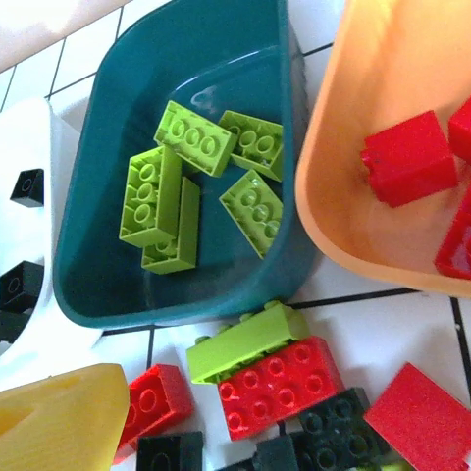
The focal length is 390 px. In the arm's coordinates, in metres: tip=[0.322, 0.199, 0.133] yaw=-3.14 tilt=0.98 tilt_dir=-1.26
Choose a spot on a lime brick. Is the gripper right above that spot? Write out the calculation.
Lime brick: at (245, 339)
Where the gripper would land: (385, 400)
Offset right in the image ≈ -0.069 m
Offset up in the image ≈ 0.033 m
Image right, in the arm's axes = (cos(yaw), sin(yaw)) = (cos(-3.14), sin(-3.14)) = (-1.000, -0.002)
Image up, in the arm's axes = (-sin(yaw), cos(yaw)) = (0.002, -1.000)
Move = offset right × image right + offset up × image up = -0.069 × (-1.000, -0.002) + 0.033 × (0.002, -1.000) = (0.069, -0.033) m
Goal = tip + move = (0.322, 0.199) + (0.069, -0.033) = (0.391, 0.166) m
Distance to move = √(0.069² + (-0.033)²) = 0.076 m
Lined up (within 0.02 m)? 0.076 ≥ 0.02, so no
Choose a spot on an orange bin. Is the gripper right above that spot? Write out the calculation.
Orange bin: at (368, 245)
Where the gripper would land: (385, 400)
Offset right in the image ≈ -0.005 m
Offset up in the image ≈ 0.083 m
Image right, in the arm's axes = (cos(yaw), sin(yaw)) = (cos(-3.14), sin(-3.14)) = (-1.000, -0.002)
Image up, in the arm's axes = (-sin(yaw), cos(yaw)) = (0.002, -1.000)
Move = offset right × image right + offset up × image up = -0.005 × (-1.000, -0.002) + 0.083 × (0.002, -1.000) = (0.005, -0.083) m
Goal = tip + move = (0.322, 0.199) + (0.005, -0.083) = (0.327, 0.116) m
Distance to move = √(0.005² + (-0.083)²) = 0.083 m
Lined up (within 0.02 m)? 0.083 ≥ 0.02, so no
